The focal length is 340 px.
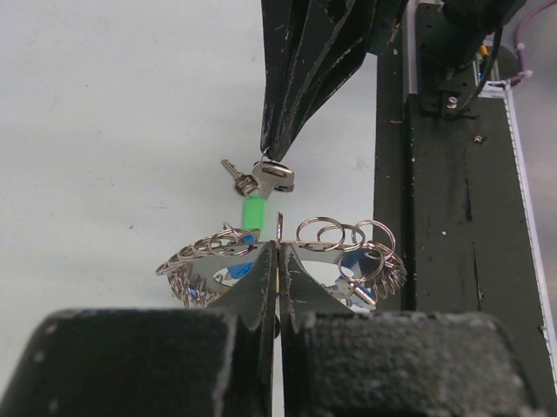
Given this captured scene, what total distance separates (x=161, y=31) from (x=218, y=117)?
17.4 cm

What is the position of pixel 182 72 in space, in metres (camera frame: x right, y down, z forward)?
(-0.128, -0.179, 0.436)

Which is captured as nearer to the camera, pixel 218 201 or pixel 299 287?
pixel 299 287

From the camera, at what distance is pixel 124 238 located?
1.113 ft

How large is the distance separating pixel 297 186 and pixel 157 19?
0.33 meters

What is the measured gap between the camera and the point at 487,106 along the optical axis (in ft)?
1.36

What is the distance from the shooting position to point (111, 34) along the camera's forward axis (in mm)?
463

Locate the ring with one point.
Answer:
(338,245)

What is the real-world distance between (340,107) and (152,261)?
0.28 meters

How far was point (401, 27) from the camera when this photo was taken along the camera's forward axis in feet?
1.61

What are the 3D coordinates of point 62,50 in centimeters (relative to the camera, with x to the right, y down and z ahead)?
(-29.2, -21.4, 44.9)

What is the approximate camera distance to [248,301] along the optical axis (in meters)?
0.09

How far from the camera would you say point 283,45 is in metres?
0.15

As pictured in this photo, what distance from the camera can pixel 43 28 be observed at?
46.5 centimetres

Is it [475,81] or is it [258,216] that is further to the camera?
[475,81]

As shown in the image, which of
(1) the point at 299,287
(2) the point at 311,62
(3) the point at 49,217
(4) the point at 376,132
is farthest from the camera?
(4) the point at 376,132

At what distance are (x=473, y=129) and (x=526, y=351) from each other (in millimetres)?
243

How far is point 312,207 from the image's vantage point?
1.176 feet
